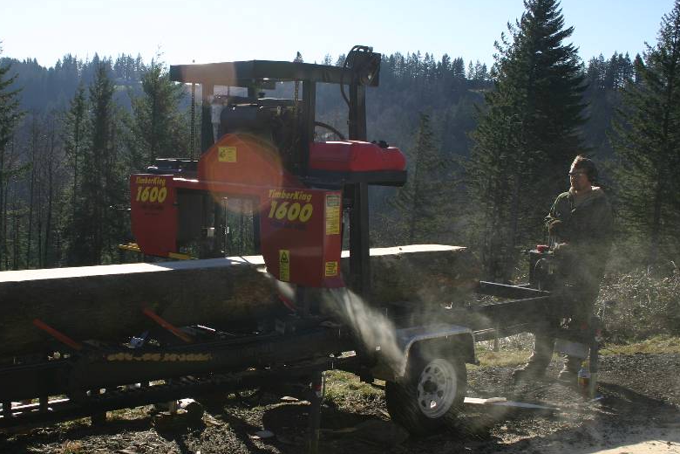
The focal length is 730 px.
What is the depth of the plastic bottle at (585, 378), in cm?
792.2
